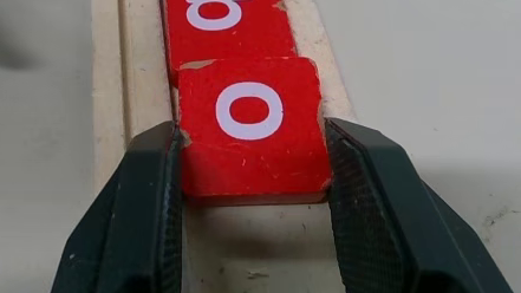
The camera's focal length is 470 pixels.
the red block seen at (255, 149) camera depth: 9cm
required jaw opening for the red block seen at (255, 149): 3cm
